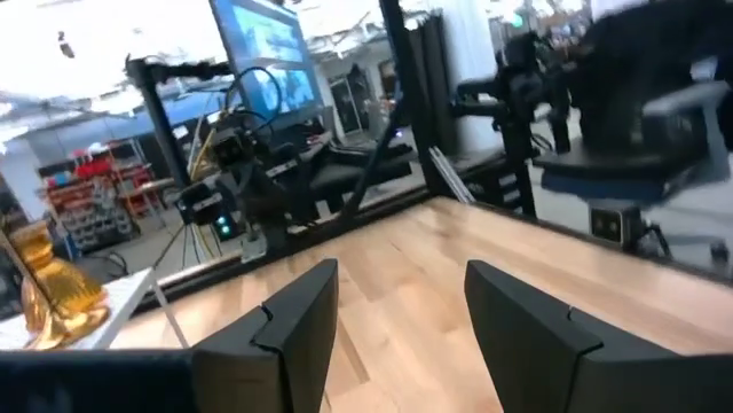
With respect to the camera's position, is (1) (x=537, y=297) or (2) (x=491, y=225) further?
(2) (x=491, y=225)

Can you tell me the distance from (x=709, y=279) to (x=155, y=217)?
3.523 metres

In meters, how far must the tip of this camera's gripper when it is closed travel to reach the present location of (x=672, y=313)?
0.333

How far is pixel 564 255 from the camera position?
1.428ft

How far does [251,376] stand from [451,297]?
384 mm

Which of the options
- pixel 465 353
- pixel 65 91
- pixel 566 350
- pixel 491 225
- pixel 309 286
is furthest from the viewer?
pixel 65 91

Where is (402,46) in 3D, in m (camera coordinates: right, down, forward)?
(0.066, -0.329, 0.745)

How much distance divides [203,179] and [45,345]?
30.8 centimetres

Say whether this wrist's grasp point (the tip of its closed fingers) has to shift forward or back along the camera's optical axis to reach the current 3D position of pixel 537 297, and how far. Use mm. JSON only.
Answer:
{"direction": "back", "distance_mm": 31}

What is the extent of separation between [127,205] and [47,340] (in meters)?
3.240

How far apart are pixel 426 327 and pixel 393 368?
60mm

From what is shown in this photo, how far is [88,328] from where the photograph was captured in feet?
1.094

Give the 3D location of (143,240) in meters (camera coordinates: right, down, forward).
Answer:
(-1.921, 0.258, 3.131)

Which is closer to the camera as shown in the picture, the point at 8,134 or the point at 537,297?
the point at 537,297

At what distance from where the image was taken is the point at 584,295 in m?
0.363

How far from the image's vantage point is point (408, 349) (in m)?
0.348

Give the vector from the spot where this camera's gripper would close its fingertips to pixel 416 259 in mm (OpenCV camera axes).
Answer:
(53, 49, 397)

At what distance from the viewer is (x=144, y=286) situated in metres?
0.433

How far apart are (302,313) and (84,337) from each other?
14.07 inches

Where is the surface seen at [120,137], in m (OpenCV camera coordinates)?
(-1.988, -0.581, 2.934)

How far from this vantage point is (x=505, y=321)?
0.081 meters

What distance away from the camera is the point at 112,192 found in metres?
2.996

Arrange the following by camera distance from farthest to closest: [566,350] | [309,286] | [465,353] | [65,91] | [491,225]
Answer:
[65,91], [491,225], [465,353], [309,286], [566,350]

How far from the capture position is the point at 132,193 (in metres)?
3.051

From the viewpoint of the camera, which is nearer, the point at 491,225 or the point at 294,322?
the point at 294,322

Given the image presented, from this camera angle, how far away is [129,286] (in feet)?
1.402

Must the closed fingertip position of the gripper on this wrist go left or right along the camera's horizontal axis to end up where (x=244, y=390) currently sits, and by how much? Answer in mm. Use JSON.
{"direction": "left", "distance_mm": 26}
